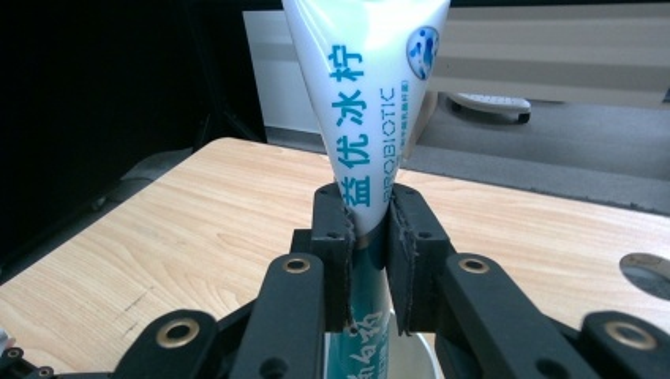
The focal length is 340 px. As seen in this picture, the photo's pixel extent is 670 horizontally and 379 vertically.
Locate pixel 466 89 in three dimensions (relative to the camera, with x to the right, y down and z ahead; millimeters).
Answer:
(505, -381, 1304)

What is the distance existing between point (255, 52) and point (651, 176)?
1.725 metres

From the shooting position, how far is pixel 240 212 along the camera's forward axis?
0.394 m

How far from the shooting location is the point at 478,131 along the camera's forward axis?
67.84 inches

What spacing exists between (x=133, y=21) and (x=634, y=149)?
2.067 m

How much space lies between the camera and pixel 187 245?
1.171 ft

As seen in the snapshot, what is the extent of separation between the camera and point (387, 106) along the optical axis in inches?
3.00

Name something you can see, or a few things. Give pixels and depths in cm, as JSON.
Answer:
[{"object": "toothpaste tube", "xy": [364, 87], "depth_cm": 7.4}]

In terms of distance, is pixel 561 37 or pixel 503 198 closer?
pixel 503 198

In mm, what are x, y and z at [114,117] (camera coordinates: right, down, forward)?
(-792, -258, 1229)

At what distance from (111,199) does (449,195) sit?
155.0 cm

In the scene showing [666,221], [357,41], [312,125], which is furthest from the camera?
[312,125]

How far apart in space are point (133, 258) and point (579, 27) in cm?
132.9

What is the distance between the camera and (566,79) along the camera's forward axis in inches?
45.19

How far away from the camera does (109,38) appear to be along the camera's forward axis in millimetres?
1129

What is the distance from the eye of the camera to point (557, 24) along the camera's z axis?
107.8 centimetres

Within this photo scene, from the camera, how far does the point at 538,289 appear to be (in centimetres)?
27.9

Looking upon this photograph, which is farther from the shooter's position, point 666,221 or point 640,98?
point 640,98
